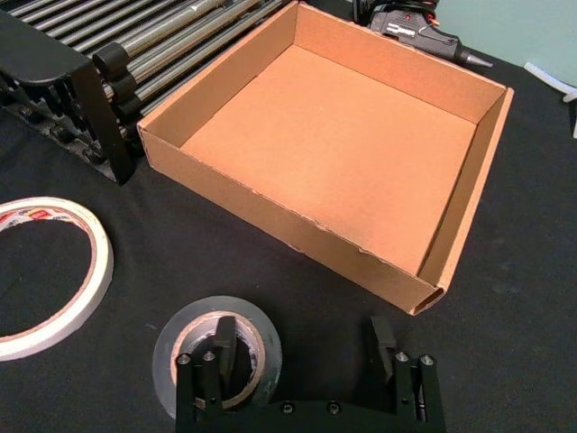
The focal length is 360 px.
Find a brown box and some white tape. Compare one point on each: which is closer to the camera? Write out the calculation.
Brown box: pixel (330, 145), depth ≈ 27.5 cm
White tape: pixel (55, 271), depth ≈ 20.0 cm
Comparison: 20.0 < 27.5
Closer to the camera: white tape
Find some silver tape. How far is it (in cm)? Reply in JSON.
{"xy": [266, 327], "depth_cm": 18.2}
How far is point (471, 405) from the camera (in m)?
0.18
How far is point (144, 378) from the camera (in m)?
0.17
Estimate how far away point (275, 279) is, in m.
0.21
